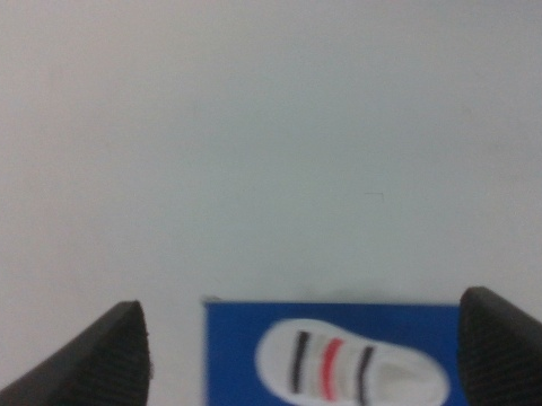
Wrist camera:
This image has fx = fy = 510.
### I need the actual distance from the shoe at pixel (343, 367) to the surface at (496, 134), not the on-screen one. Use inches. Format: JSON
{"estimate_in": 9.3}

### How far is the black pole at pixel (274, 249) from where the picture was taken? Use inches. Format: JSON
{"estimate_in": null}

